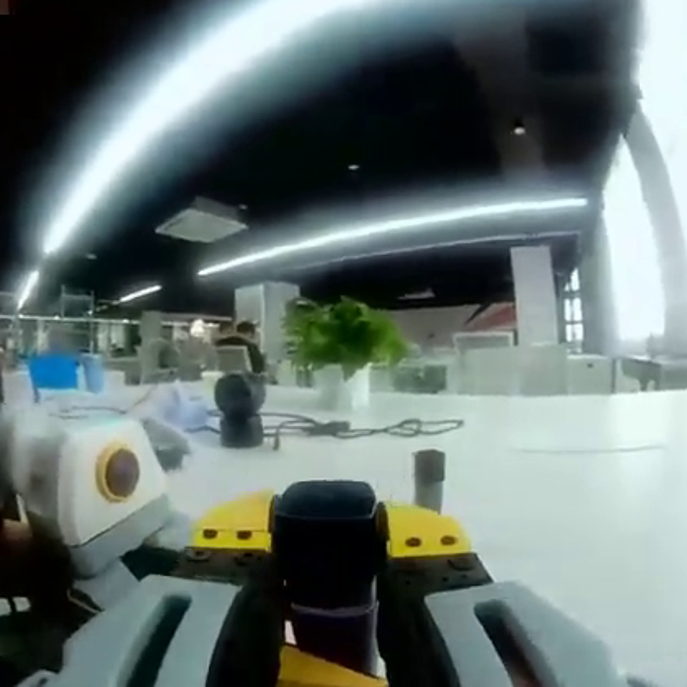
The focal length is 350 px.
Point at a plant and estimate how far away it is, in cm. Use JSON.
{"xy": [346, 333], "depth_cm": 90.6}
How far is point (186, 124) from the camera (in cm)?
209.7
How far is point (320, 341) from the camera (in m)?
0.90
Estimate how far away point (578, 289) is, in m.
4.18
